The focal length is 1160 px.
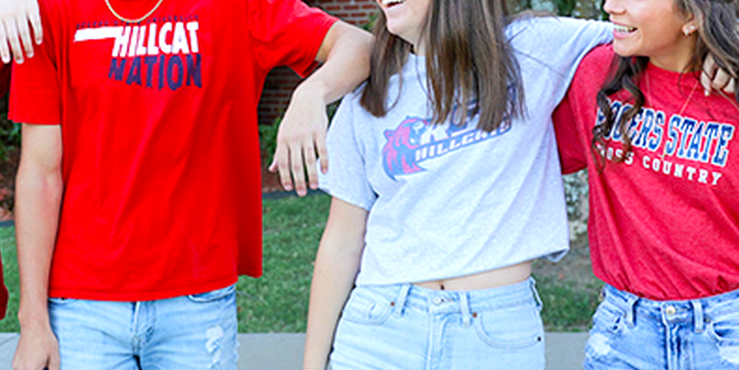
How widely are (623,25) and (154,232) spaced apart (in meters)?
1.12

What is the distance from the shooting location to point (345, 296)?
2568mm

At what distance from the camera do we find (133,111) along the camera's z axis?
2.60 metres

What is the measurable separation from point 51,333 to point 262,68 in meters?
0.81

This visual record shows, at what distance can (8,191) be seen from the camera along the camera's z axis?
35.7 feet

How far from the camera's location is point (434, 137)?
8.05 feet

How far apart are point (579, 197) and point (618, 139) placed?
17.4 ft

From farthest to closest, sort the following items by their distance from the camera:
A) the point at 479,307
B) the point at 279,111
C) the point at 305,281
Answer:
1. the point at 279,111
2. the point at 305,281
3. the point at 479,307

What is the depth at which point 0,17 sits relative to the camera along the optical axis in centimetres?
259

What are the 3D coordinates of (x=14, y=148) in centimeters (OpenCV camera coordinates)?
(-356, -36, 1141)

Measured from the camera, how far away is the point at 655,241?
2.39 m

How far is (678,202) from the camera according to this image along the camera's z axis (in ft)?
7.91

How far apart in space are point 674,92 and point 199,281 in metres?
1.13

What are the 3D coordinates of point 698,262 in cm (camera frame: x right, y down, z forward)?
(66, 15, 237)

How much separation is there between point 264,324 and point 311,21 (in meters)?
3.82

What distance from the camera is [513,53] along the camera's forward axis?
8.34ft

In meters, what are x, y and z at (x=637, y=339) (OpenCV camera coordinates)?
(0.54, 0.31, 2.40)

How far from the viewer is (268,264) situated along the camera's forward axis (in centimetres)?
761

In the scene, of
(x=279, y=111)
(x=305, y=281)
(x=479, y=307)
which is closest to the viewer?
(x=479, y=307)

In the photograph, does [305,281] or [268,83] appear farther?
[268,83]

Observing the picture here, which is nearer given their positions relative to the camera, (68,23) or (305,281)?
(68,23)

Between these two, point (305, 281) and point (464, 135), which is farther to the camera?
point (305, 281)

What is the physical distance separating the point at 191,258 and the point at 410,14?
75cm
